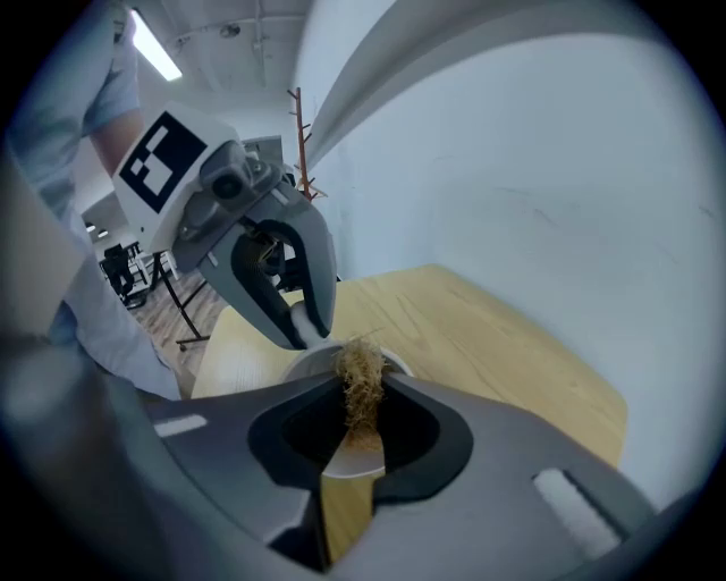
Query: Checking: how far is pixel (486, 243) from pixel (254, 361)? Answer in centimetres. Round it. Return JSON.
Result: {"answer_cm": 53}
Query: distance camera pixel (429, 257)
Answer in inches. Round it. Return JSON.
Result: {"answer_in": 22}
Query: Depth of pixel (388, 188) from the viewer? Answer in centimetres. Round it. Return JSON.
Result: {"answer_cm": 65}
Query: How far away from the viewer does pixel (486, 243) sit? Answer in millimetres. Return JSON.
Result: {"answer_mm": 358}
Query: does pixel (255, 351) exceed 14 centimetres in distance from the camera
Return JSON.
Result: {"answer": true}
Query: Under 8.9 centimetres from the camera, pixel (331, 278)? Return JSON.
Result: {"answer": false}
